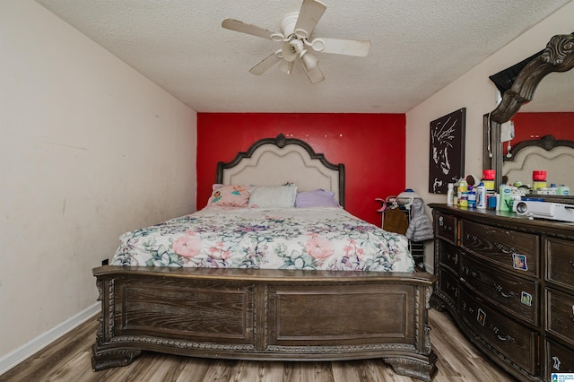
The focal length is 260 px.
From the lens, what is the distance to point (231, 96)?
3473 mm

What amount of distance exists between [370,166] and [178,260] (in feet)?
11.1

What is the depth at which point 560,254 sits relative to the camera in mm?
1286

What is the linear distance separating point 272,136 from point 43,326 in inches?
133

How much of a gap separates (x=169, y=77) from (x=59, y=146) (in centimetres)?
141

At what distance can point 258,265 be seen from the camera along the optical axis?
1.68m

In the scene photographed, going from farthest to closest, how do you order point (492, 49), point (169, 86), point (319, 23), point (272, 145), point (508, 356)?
point (272, 145)
point (169, 86)
point (492, 49)
point (319, 23)
point (508, 356)

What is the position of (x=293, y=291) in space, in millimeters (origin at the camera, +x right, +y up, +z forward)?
(41, -616, 1575)

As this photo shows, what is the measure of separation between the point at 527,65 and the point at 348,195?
267 centimetres

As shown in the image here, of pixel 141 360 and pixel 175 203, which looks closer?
pixel 141 360

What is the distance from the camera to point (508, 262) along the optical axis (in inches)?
60.8

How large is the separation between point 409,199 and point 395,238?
213 cm

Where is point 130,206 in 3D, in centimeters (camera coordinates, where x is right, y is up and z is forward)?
(-165, -17, 272)

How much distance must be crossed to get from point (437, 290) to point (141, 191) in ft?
10.5

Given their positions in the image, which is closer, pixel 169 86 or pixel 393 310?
pixel 393 310

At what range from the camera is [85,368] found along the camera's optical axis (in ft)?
5.29

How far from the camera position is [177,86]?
10.4 feet

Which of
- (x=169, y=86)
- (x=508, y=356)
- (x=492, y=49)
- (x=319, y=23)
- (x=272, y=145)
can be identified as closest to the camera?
(x=508, y=356)

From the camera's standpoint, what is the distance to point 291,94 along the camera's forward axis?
11.1 feet

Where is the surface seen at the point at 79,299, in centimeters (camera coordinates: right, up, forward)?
(-172, -90, 213)

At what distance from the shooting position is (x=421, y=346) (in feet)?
5.08

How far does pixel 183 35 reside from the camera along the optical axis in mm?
2053

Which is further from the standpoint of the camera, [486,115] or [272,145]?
[272,145]
